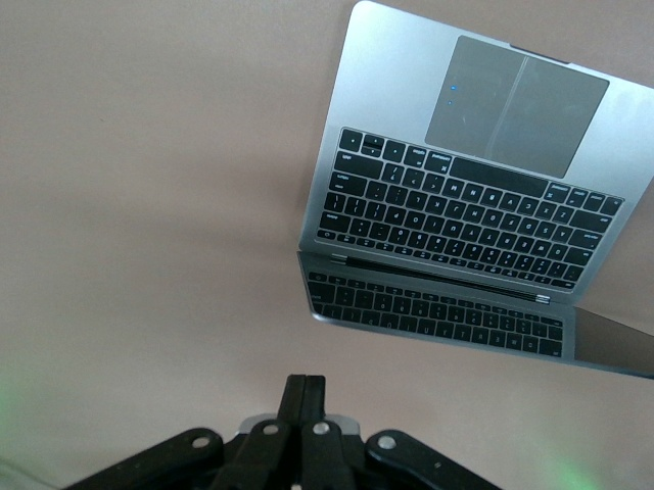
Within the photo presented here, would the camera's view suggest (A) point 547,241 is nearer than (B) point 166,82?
No

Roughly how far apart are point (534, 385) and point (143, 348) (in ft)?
1.461

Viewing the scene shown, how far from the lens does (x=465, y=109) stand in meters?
0.323

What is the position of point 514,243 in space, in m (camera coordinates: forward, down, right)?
(0.378, -0.006, 0.177)

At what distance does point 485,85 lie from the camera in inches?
12.46

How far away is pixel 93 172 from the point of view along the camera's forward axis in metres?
0.333

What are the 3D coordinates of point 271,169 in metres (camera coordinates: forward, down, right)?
(0.341, -0.069, -0.051)

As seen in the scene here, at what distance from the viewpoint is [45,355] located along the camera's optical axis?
40.8 centimetres

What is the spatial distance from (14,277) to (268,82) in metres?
0.299

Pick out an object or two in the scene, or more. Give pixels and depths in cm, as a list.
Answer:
- laptop (461, 205): 35.8 cm

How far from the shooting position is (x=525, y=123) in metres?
0.331

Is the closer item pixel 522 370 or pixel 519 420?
pixel 522 370

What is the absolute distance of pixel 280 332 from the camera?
41.2 centimetres

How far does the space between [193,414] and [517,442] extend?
408mm

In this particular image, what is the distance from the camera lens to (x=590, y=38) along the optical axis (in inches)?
12.29

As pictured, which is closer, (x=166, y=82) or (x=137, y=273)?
(x=166, y=82)

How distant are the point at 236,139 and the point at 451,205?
19.7cm

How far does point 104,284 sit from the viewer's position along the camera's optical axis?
378 millimetres
